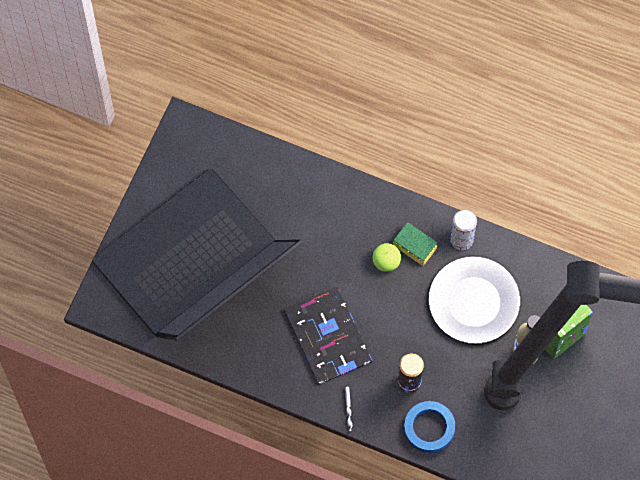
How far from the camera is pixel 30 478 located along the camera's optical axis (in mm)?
6003

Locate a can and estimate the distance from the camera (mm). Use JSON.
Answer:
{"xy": [410, 373], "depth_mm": 5171}

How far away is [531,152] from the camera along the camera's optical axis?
20.707 feet

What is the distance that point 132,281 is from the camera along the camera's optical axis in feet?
17.63

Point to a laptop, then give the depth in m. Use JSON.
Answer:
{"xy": [190, 257], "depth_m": 5.394}

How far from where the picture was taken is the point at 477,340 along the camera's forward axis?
17.450 ft

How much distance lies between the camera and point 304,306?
17.567 feet

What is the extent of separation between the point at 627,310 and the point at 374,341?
582mm

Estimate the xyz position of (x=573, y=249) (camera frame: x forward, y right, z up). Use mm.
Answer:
(6217, 670, -25)

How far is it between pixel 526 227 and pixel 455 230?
37.62 inches

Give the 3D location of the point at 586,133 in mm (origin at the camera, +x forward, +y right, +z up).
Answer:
(6331, 717, 287)

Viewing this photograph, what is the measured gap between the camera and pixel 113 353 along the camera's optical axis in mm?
6117

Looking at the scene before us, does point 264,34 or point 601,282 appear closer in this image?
point 601,282

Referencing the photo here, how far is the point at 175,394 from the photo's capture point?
607.9 cm

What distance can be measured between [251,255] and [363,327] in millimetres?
307

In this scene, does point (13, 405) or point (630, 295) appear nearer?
point (630, 295)

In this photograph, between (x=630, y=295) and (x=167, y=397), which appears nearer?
(x=630, y=295)

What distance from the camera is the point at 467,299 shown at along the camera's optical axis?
5.37m

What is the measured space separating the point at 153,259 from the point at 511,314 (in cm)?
82.8
